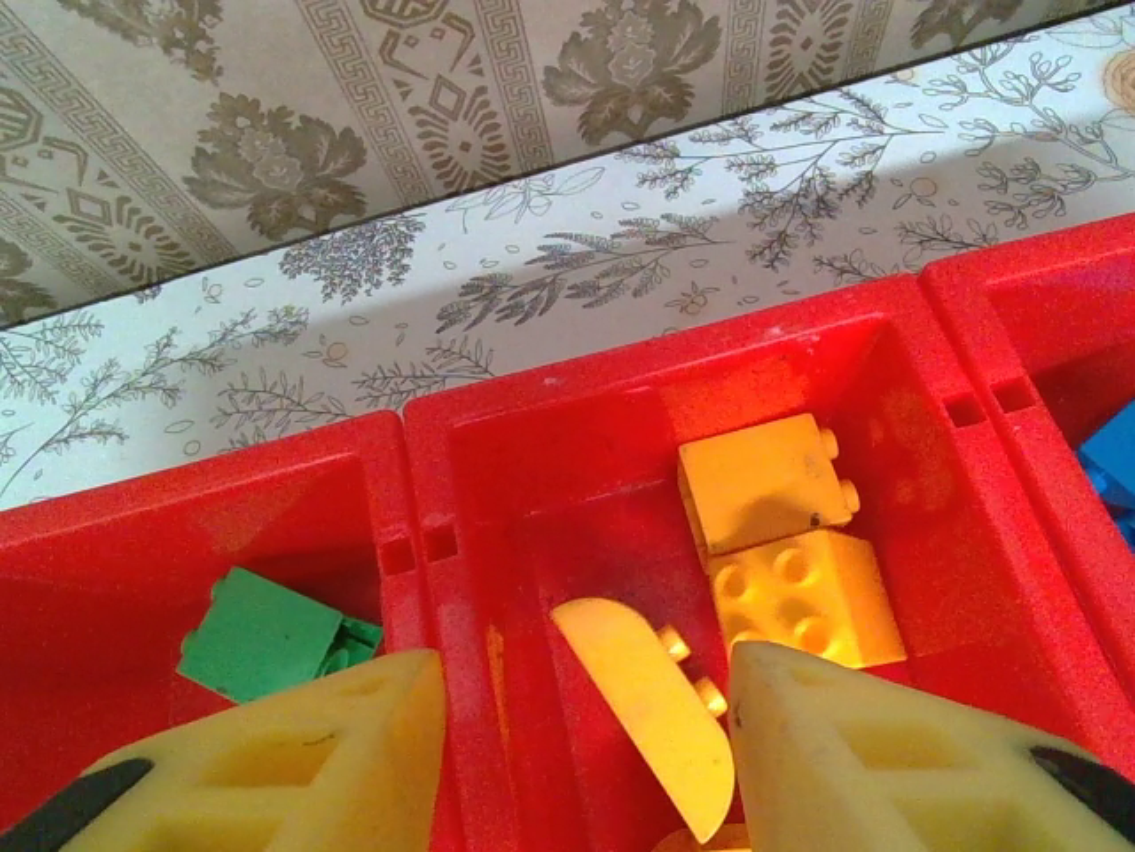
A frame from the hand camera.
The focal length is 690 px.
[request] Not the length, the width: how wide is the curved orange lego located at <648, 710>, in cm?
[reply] 1.9
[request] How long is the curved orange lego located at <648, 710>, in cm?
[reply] 5.6
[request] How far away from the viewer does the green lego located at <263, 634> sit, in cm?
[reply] 18.7
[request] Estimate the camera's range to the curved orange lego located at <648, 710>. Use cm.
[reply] 16.6
